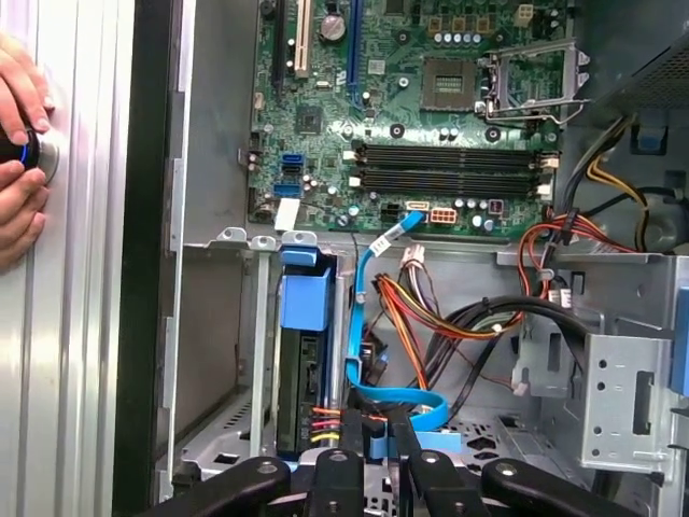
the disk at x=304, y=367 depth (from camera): 0.212 meters
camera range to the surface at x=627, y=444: 0.187 meters
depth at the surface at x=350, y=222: 0.344 meters
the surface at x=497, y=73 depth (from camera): 0.323 meters
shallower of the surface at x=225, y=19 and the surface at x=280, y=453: the surface at x=280, y=453
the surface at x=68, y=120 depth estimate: 0.389 meters
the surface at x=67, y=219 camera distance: 0.391 meters
